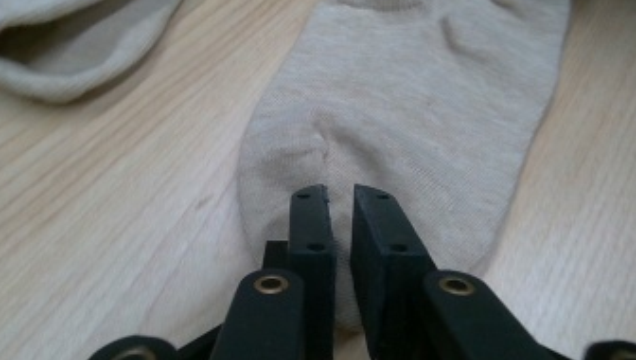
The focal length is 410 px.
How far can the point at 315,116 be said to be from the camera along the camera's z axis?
116 millimetres

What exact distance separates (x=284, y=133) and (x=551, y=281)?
0.273 feet

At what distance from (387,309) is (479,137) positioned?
3.06 inches

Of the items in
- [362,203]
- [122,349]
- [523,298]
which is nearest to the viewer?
[122,349]

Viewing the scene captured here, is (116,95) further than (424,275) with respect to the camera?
Yes

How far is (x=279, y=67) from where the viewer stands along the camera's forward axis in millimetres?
145

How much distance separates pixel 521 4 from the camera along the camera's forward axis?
157mm

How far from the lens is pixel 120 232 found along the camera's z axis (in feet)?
0.37

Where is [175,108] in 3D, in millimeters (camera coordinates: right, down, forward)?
(-47, -23, 134)

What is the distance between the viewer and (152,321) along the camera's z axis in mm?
103

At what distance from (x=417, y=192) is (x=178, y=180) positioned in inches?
2.72

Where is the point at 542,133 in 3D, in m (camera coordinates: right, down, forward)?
(0.073, -0.015, 0.137)

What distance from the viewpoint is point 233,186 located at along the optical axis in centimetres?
12.1

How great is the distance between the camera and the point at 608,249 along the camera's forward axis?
119mm

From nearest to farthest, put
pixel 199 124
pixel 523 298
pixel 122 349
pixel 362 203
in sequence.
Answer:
pixel 122 349 → pixel 362 203 → pixel 523 298 → pixel 199 124

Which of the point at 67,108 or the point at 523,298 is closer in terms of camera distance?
the point at 523,298

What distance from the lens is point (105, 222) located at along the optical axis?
0.12m

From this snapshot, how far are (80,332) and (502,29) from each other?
0.17 metres

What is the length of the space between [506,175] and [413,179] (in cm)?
3.8

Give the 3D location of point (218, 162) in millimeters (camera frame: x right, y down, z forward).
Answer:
(-31, -5, 126)

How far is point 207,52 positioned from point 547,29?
123 mm

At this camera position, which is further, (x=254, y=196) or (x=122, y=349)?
(x=254, y=196)

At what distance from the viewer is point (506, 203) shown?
0.395ft
